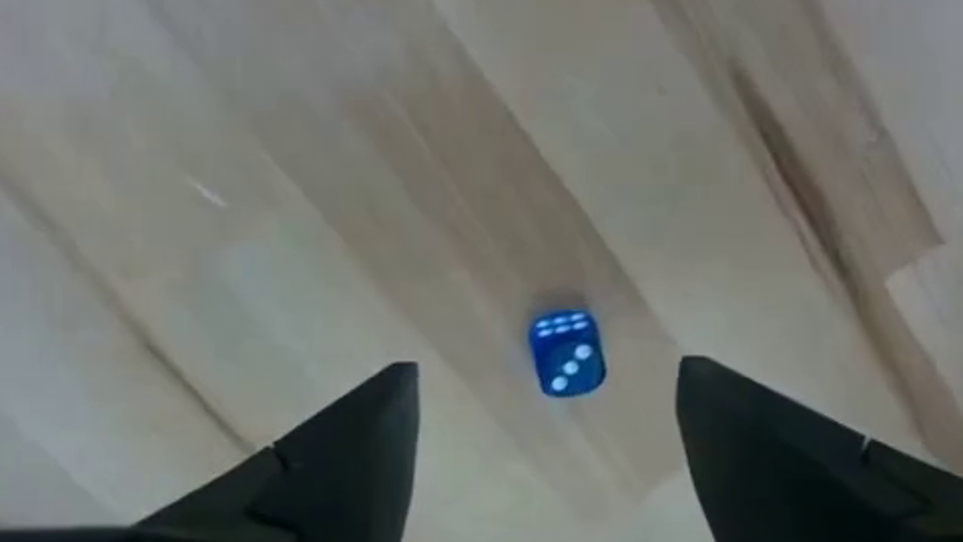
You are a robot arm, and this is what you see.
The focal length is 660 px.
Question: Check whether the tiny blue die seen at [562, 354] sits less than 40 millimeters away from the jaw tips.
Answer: yes

